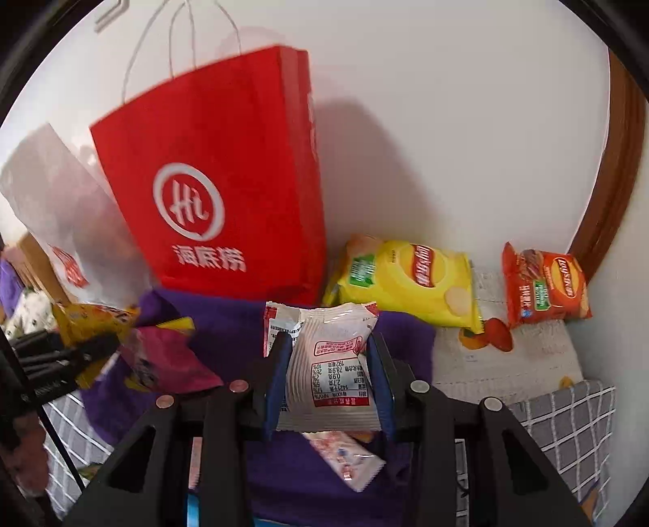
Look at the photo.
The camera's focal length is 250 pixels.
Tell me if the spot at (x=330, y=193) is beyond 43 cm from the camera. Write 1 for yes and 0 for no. 0
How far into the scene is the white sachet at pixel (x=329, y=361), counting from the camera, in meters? 0.114 m.
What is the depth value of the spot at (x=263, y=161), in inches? 6.3 in.
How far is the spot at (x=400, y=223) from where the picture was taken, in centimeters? 32.6 cm.
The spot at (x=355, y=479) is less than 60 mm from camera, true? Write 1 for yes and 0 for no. 0
